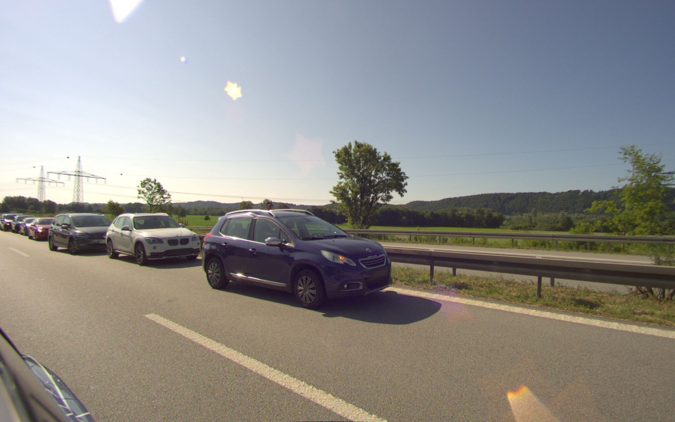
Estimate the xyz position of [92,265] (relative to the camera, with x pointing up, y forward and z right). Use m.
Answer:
(-1.65, 10.76, -7.36)

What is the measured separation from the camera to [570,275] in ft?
17.5

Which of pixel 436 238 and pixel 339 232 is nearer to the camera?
pixel 339 232

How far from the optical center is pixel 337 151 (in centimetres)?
3207

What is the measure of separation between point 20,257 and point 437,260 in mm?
15511

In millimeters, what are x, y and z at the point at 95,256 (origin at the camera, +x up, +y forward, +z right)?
(-1720, 13279, -8973)

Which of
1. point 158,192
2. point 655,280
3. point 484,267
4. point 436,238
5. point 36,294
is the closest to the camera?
point 655,280

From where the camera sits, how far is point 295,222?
7355 mm

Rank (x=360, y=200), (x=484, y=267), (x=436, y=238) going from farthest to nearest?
(x=360, y=200)
(x=436, y=238)
(x=484, y=267)

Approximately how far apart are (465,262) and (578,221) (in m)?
16.6

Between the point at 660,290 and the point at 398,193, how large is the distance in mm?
25252

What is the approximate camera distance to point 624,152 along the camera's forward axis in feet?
62.3

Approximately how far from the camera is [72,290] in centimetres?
704

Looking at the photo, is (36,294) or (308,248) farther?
(36,294)

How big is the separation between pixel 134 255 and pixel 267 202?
188 inches

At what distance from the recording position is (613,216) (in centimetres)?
1958

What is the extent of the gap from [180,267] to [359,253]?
6.77 m

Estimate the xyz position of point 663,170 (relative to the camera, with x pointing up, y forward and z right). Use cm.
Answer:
(200, 1810, 1708)

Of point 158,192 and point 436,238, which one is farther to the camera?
point 158,192

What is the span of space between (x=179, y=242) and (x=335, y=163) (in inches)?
876

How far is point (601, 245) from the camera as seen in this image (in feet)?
59.4

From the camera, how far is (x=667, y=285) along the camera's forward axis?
466 centimetres

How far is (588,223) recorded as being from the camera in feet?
61.0
